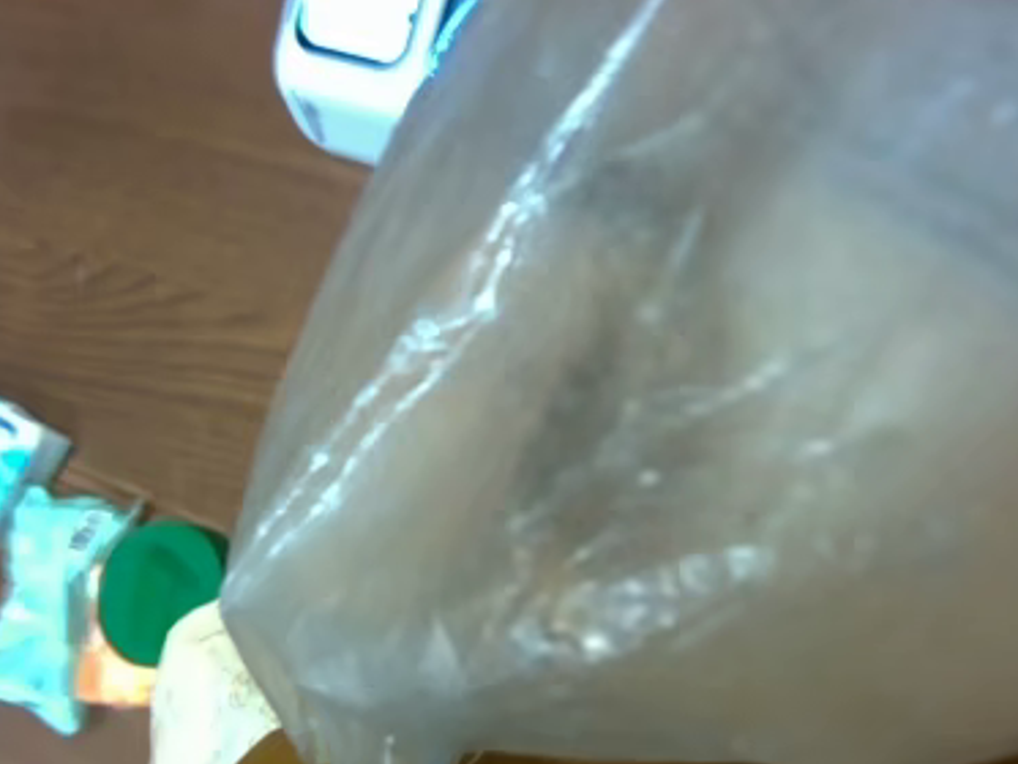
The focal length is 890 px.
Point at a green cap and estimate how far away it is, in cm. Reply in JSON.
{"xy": [162, 577], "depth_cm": 39.1}
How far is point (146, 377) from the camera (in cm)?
52.1
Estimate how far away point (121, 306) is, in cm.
53.8
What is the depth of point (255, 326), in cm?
50.9
